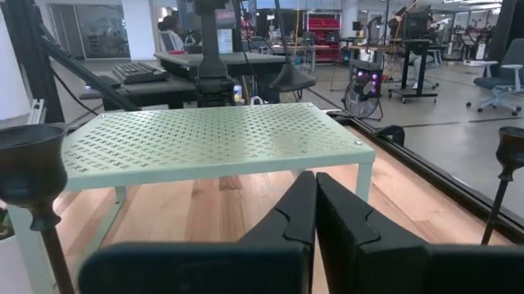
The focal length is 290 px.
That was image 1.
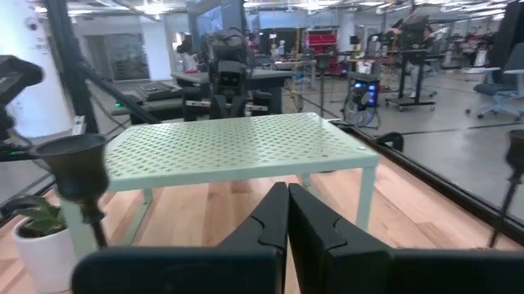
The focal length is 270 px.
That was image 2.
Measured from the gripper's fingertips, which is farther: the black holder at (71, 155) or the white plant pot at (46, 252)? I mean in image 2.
The white plant pot.

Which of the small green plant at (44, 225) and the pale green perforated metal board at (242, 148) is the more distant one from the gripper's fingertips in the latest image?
The small green plant.

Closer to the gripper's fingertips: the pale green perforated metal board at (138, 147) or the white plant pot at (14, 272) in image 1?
The pale green perforated metal board.

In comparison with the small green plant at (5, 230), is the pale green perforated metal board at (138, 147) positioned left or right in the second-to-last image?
Right.

